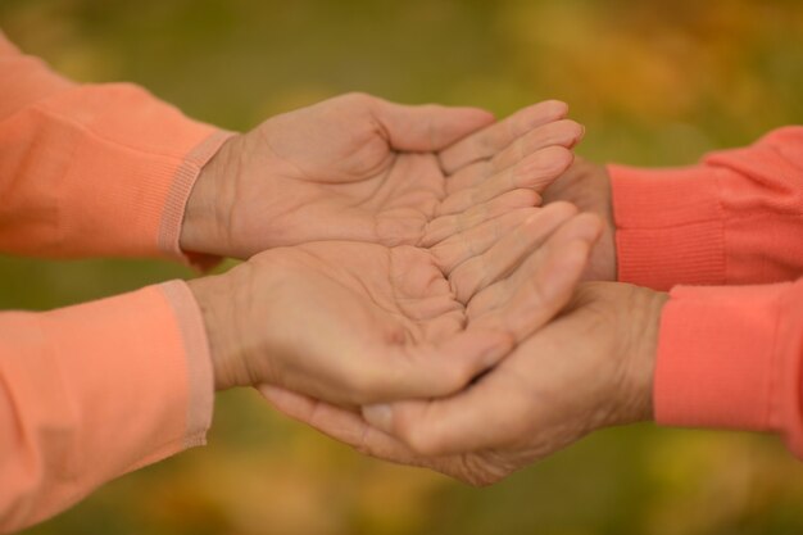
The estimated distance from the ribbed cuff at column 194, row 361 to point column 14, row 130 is 8 inches.
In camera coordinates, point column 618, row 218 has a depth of 30 inches.
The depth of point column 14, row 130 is 30 inches.
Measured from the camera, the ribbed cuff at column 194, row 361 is 25 inches away.
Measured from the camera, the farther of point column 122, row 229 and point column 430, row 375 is point column 122, row 229.
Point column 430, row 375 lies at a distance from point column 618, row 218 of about 8 inches.
